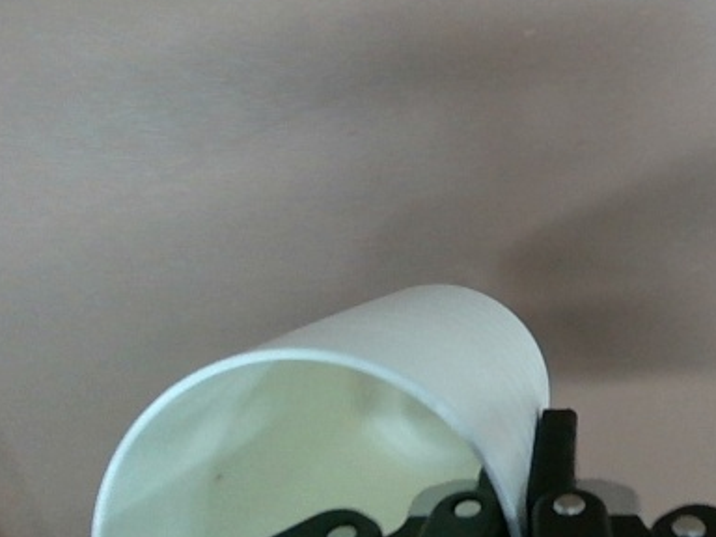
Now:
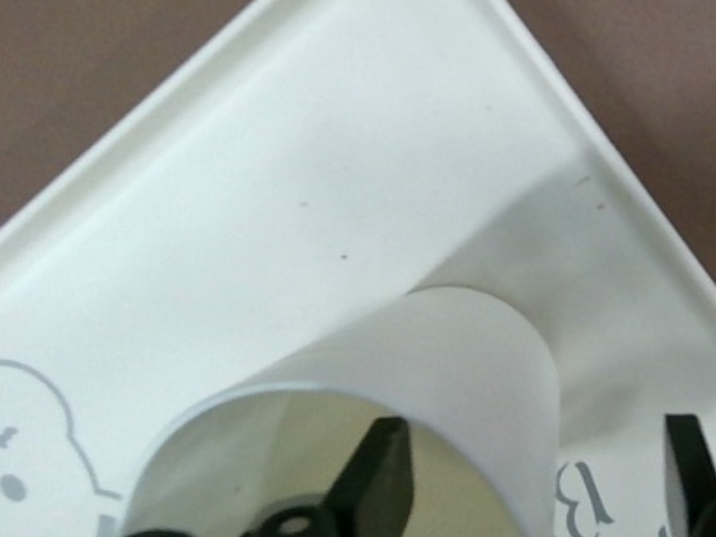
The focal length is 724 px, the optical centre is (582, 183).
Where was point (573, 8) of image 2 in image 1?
out of view
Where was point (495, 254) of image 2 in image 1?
out of view
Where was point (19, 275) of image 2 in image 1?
out of view
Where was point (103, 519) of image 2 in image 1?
out of view
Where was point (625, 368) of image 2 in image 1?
out of view
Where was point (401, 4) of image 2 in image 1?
out of view
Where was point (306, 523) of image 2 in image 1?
on the gripper
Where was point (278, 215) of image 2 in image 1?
out of view
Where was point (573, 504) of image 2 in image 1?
out of view
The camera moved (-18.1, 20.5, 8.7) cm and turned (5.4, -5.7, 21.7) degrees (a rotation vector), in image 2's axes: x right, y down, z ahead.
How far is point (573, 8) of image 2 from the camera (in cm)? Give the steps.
In image 1: out of view, so can't triangulate
Estimated depth ≈ 18.5 cm
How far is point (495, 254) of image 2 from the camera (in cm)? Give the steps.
In image 1: out of view, so can't triangulate
Estimated depth ≈ 19.5 cm
